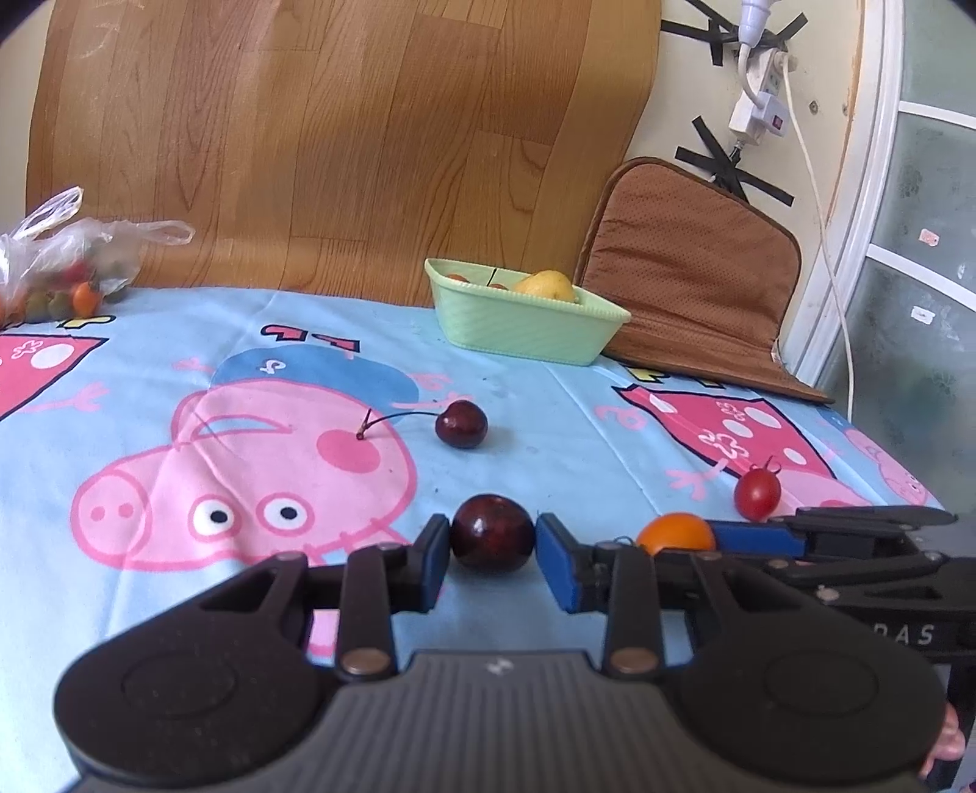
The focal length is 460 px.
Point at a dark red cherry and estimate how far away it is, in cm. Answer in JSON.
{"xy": [493, 532], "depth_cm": 14.5}
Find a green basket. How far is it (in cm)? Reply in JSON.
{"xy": [525, 333], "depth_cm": 35.7}
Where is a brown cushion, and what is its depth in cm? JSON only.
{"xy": [690, 275], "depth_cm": 53.6}
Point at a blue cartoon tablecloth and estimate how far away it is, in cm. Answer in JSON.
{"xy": [183, 379], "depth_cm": 22.3}
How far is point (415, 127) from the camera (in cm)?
38.6
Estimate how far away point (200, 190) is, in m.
0.366
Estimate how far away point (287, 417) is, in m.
0.219
